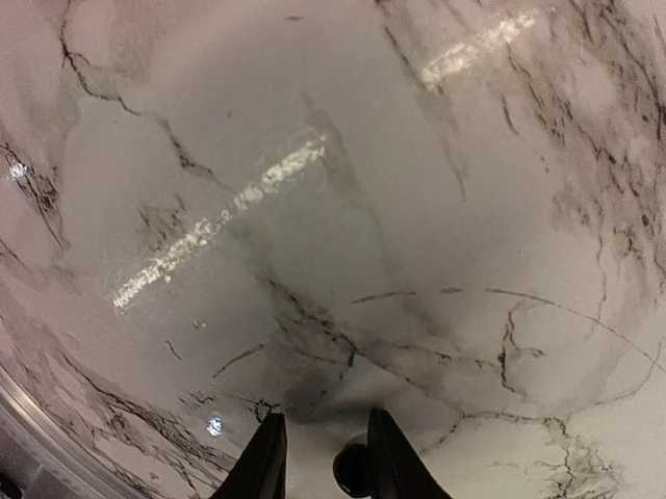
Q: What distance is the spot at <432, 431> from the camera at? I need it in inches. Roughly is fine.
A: In this image, the depth of the spot at <432, 431> is roughly 4 in.
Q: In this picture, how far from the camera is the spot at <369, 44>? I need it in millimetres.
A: The spot at <369, 44> has a depth from the camera of 56 mm.
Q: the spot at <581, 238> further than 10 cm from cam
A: no
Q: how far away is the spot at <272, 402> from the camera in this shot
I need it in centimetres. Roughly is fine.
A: The range from the camera to the spot at <272, 402> is 10 cm.
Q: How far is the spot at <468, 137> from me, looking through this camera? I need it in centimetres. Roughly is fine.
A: Relative to the camera, the spot at <468, 137> sits at a depth of 6 cm.
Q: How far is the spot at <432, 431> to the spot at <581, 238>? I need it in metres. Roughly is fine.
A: A string stretched from the spot at <432, 431> to the spot at <581, 238> would measure 0.07 m.
